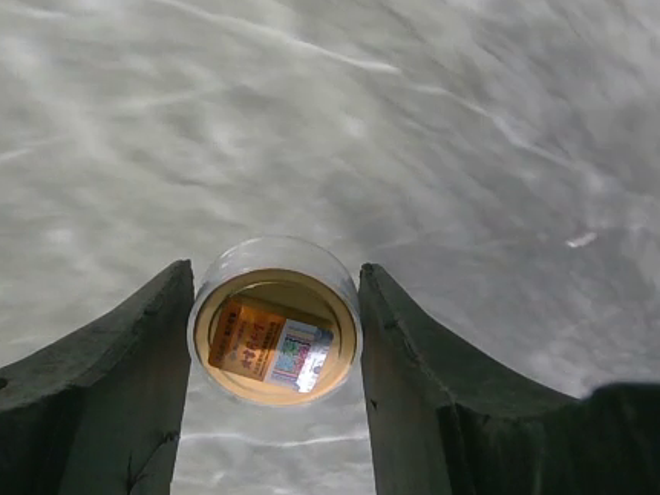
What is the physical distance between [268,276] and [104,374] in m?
0.056

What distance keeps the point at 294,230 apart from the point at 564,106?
9.4cm

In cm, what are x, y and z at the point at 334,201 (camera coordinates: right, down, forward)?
(0.1, -1.6, 20.1)

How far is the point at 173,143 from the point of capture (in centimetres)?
19.5

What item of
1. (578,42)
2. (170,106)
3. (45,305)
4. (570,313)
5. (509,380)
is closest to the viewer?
(509,380)

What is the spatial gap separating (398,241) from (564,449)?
0.164 meters

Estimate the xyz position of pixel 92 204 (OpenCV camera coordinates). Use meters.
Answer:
(-0.085, -0.015, 0.211)

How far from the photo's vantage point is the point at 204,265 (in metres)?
0.220

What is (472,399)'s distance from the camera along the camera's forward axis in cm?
7.0

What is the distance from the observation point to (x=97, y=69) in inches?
7.26

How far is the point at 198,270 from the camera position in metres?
0.221

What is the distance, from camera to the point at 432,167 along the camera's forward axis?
7.54 inches

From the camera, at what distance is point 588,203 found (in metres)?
0.193

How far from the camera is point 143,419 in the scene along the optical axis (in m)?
0.100

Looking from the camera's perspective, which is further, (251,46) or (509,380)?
(251,46)

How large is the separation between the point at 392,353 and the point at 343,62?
108 millimetres

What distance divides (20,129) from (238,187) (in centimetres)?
7.8

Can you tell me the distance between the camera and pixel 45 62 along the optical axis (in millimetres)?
185

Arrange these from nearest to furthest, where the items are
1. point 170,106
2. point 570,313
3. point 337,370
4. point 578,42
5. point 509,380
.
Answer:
point 509,380 < point 337,370 < point 578,42 < point 170,106 < point 570,313

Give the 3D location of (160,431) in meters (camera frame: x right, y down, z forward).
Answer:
(-0.031, 0.034, 0.112)

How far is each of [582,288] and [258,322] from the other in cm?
12.5

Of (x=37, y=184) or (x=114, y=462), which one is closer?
(x=114, y=462)

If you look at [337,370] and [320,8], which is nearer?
[337,370]
